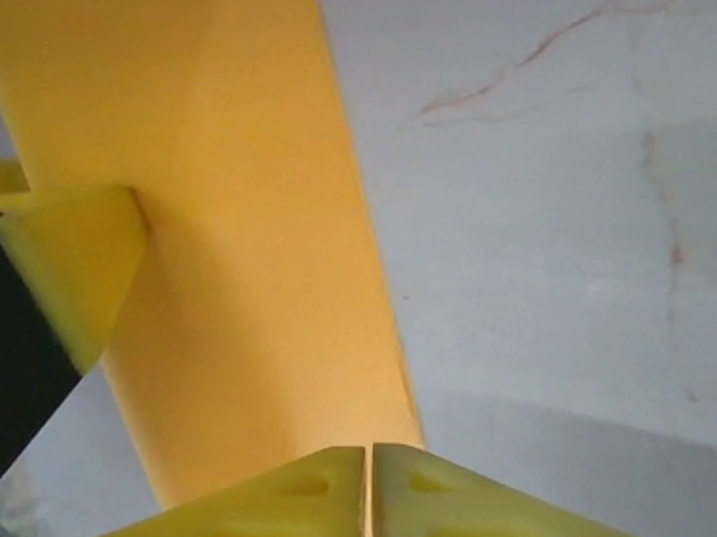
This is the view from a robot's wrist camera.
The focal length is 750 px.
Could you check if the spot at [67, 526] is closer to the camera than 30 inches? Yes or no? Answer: yes
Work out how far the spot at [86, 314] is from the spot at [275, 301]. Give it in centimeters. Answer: around 4.0 centimeters
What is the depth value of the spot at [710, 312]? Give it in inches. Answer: around 4.1 inches
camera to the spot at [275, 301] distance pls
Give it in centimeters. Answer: around 16.6 centimeters
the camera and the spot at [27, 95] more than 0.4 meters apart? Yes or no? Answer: no
